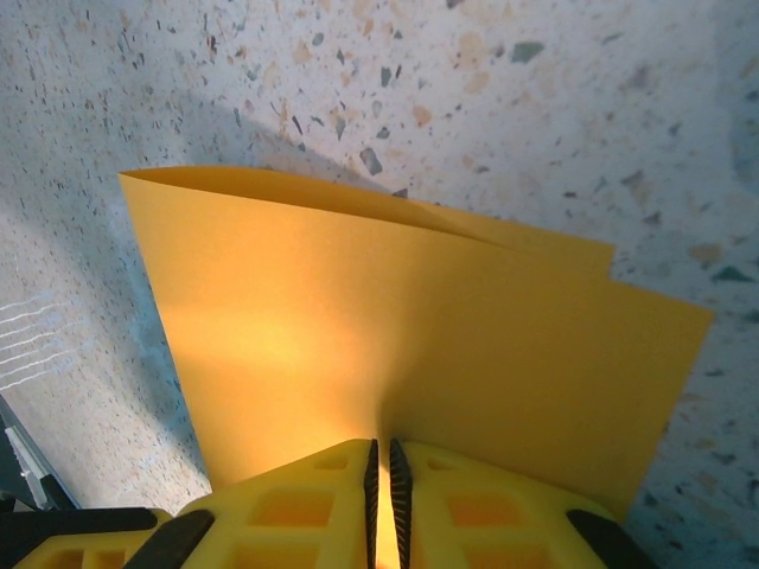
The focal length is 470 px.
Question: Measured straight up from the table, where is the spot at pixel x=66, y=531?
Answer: About 45 millimetres

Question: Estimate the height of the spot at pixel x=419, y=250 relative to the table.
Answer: About 0 millimetres

